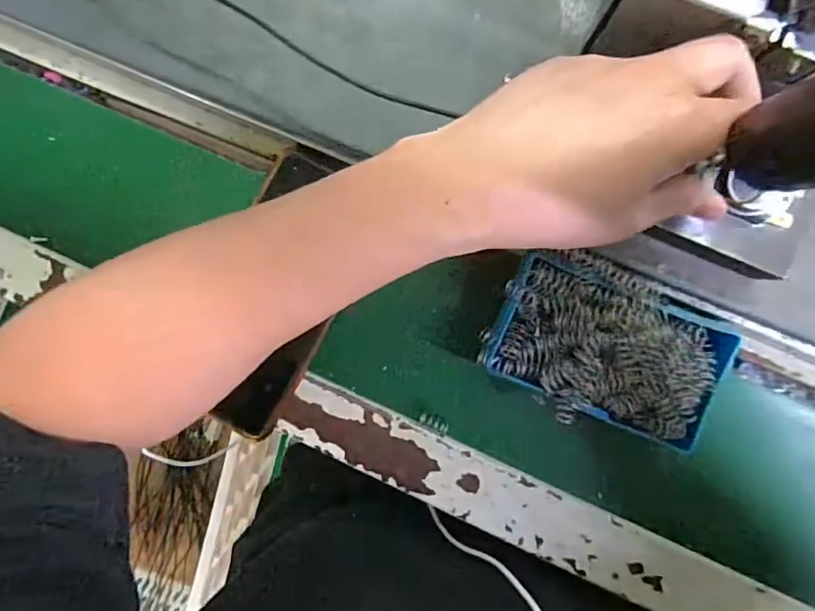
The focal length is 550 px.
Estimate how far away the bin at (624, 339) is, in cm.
30.2
